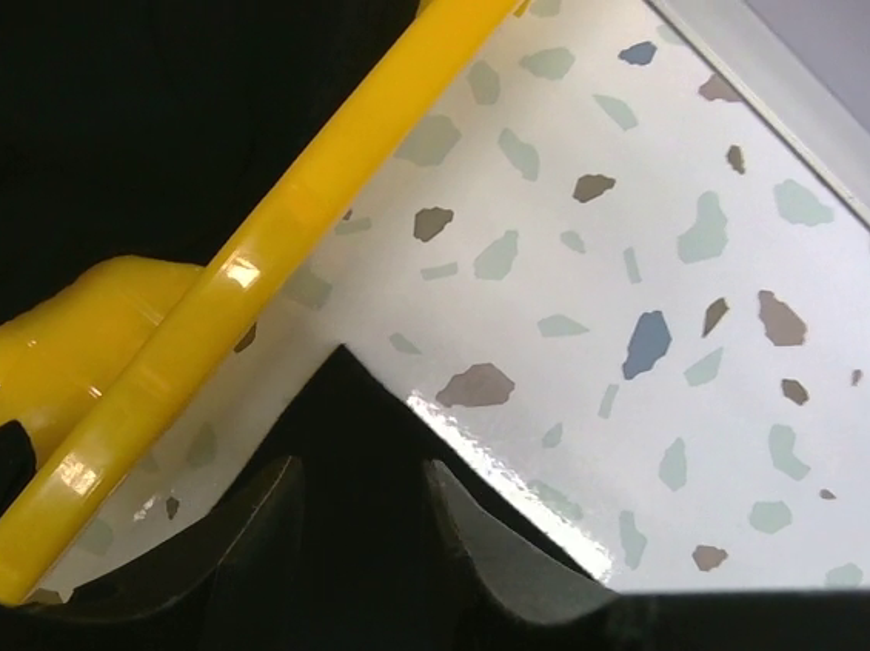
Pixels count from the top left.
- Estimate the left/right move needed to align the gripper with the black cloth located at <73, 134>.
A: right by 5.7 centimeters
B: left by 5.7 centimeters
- B
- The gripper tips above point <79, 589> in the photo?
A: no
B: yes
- B
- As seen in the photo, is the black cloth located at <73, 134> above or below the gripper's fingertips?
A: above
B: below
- A
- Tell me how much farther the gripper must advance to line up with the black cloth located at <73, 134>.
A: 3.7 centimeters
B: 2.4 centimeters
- A
